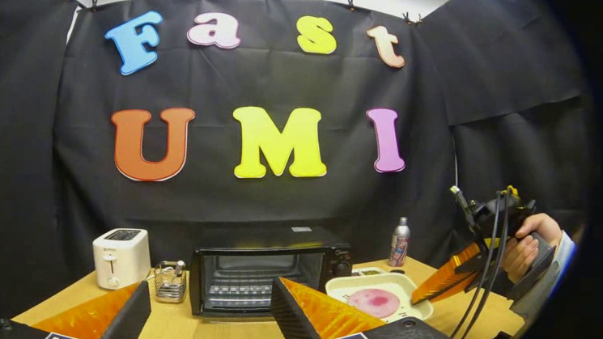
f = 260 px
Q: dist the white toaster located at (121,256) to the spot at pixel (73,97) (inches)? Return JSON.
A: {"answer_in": 27.3}
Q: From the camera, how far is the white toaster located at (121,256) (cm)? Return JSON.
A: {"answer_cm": 46.4}
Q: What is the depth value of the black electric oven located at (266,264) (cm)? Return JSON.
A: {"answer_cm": 65.8}
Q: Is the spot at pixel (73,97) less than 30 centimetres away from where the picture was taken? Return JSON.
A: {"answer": false}
